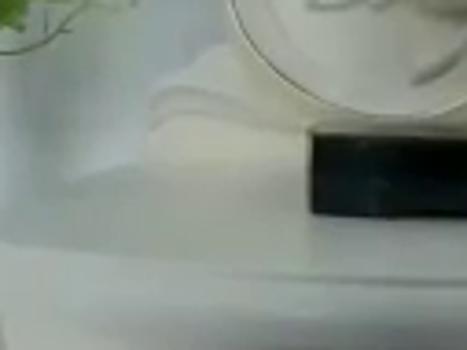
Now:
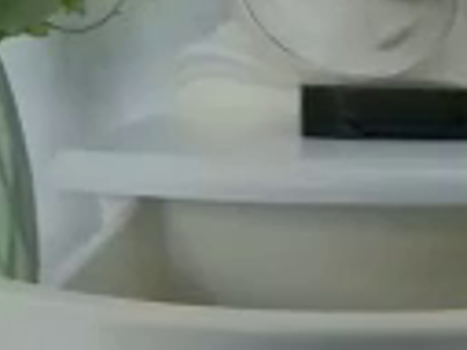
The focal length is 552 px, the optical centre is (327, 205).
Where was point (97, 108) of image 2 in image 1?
[53, 155]
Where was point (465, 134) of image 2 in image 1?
out of view
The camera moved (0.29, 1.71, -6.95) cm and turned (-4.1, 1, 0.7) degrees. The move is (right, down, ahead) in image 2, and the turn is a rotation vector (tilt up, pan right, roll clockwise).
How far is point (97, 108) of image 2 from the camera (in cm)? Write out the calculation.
Match in image 1: (53, 155)
Lens distortion: too large to triangulate
Depth by eye ≈ 32.2 cm
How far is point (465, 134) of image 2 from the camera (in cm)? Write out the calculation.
Match in image 1: out of view, so can't triangulate
Depth by eye ≈ 19.2 cm
